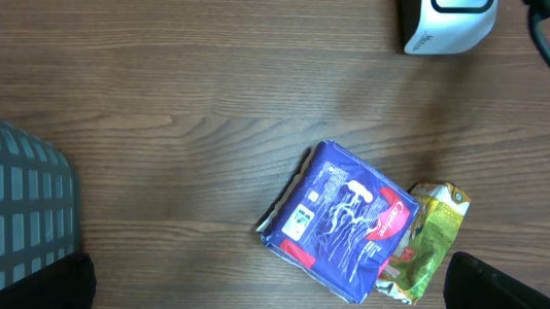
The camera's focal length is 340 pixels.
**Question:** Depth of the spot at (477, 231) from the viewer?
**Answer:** 0.417 metres from the camera.

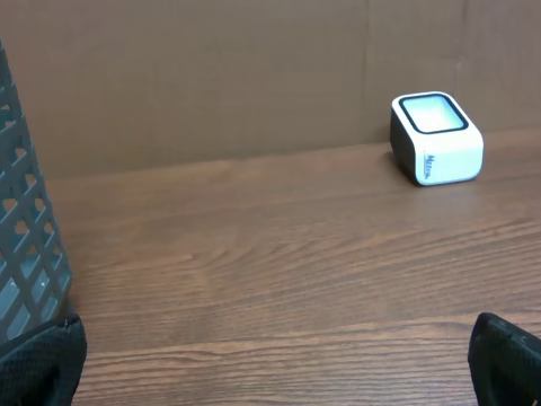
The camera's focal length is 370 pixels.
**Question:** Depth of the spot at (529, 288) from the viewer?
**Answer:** 0.317 metres from the camera.

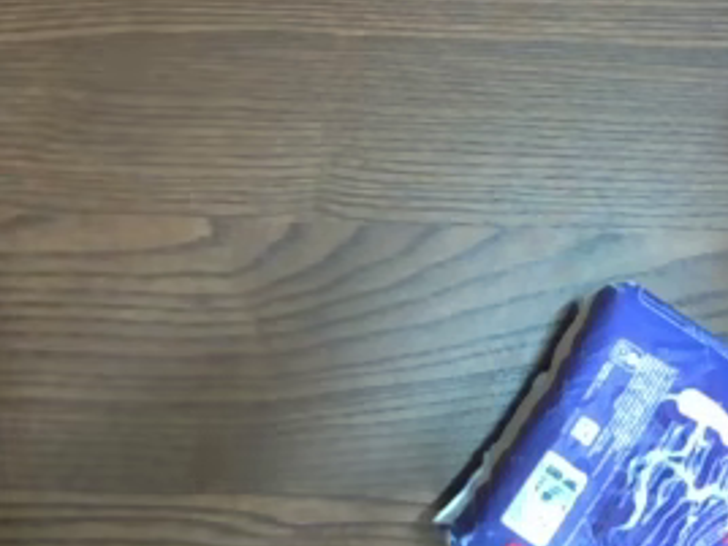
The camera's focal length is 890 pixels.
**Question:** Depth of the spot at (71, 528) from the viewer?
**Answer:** 0.393 metres from the camera.

